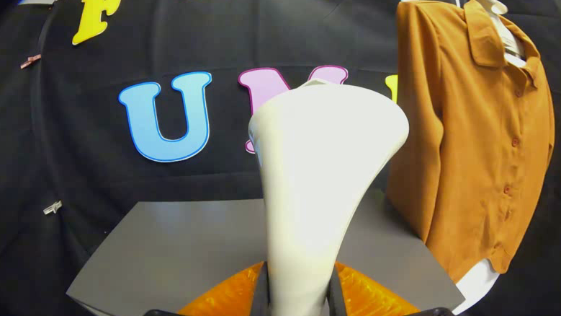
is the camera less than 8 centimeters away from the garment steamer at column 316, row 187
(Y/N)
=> N
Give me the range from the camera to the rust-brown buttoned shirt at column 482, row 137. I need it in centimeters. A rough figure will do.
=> 25
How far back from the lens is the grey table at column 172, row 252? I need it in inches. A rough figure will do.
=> 12
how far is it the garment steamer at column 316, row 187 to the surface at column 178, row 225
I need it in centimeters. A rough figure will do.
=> 34
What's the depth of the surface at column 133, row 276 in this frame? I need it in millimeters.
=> 239
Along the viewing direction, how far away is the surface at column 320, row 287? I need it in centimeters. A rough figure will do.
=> 10
